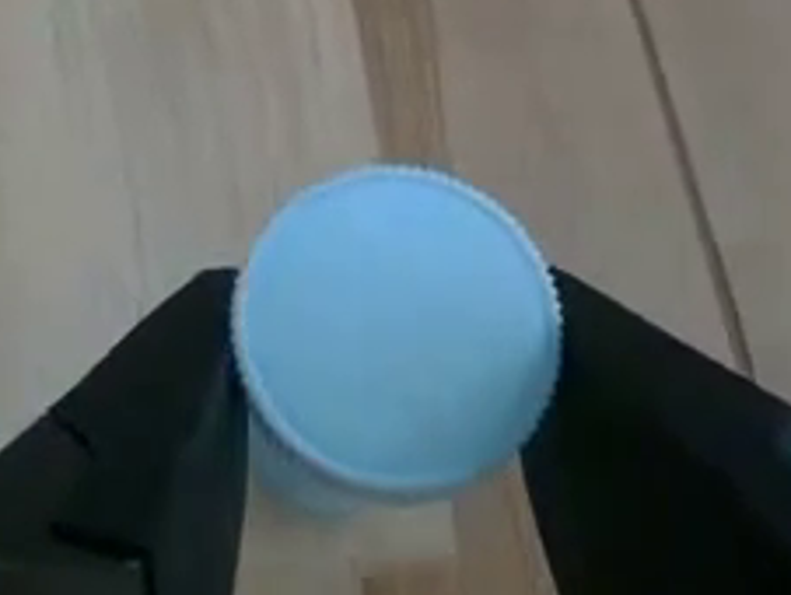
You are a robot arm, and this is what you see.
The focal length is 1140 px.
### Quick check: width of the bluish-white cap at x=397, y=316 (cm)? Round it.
3cm.

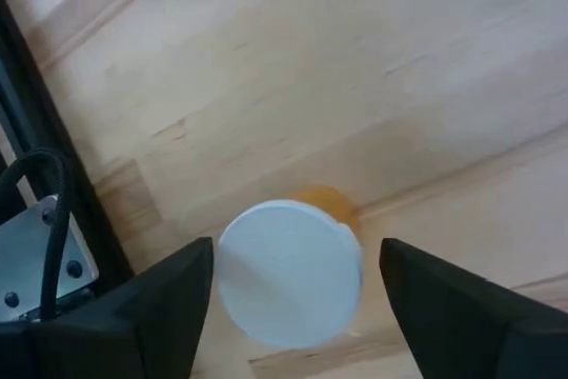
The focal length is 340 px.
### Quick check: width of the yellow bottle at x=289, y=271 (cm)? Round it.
4cm.

